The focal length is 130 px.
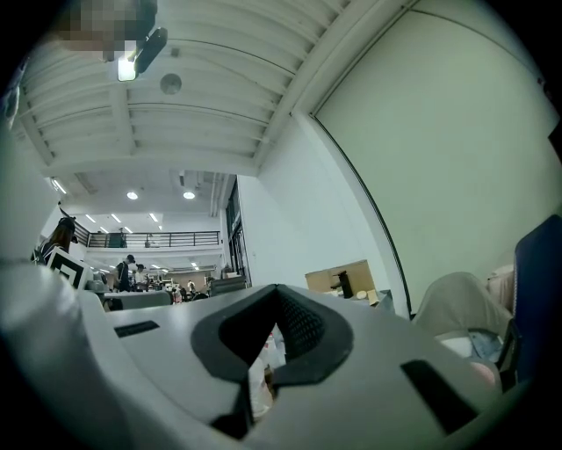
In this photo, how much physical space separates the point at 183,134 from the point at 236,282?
2.208m

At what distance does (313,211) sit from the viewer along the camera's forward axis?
115.1 centimetres

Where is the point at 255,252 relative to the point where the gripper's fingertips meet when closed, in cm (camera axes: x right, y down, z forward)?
(-45.2, 49.6, 226.3)

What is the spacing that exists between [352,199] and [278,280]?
1348 millimetres

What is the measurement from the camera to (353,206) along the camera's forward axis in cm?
79.0

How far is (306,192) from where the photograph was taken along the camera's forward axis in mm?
1215

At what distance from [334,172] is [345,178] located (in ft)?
0.369

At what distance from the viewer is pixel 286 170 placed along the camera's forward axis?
58.37 inches

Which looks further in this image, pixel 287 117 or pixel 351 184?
pixel 287 117

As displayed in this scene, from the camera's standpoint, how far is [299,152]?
1283 millimetres

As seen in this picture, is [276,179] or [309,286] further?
[276,179]

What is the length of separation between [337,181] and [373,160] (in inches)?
13.62

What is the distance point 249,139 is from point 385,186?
6.273 feet

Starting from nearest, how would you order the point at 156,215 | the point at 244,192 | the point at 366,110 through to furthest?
the point at 366,110 → the point at 244,192 → the point at 156,215

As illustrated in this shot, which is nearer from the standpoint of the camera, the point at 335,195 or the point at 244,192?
the point at 335,195

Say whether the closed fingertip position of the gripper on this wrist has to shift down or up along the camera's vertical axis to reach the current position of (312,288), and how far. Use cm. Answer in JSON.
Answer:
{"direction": "down", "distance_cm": 53.5}

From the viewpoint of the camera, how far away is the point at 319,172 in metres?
1.076

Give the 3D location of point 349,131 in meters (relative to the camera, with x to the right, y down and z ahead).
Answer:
(0.611, -0.811, 0.966)

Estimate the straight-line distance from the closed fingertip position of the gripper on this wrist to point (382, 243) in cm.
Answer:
88.4

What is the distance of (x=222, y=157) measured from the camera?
1863 millimetres

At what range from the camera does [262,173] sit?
207.3 cm

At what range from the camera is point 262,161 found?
2033 mm

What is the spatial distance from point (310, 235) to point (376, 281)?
65.4 centimetres

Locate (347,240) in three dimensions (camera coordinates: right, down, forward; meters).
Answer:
(0.467, 0.123, 0.863)

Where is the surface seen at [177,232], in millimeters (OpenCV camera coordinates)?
(-4596, 441, 5101)

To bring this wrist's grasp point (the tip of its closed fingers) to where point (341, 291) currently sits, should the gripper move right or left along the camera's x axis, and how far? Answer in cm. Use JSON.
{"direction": "right", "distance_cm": 42.7}

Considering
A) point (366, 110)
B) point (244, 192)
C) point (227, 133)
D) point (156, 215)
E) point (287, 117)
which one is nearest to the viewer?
point (366, 110)
